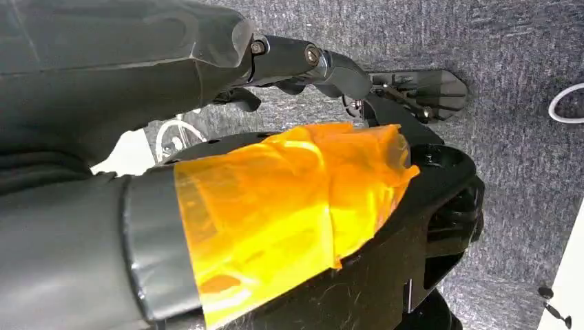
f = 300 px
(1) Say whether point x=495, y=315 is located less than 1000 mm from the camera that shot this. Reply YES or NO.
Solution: YES
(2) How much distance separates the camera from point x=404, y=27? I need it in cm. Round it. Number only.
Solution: 51
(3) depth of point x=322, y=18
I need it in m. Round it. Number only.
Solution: 0.58
